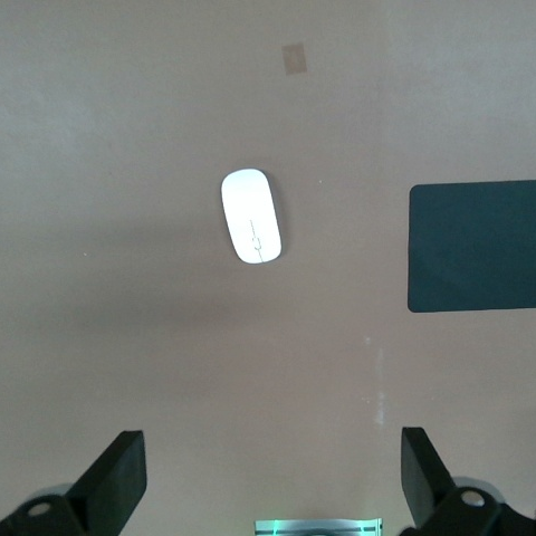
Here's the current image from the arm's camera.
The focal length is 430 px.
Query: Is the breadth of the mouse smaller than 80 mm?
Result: Yes.
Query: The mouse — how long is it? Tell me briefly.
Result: It's 114 mm long.
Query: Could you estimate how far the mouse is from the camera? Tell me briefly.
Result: Approximately 512 mm.
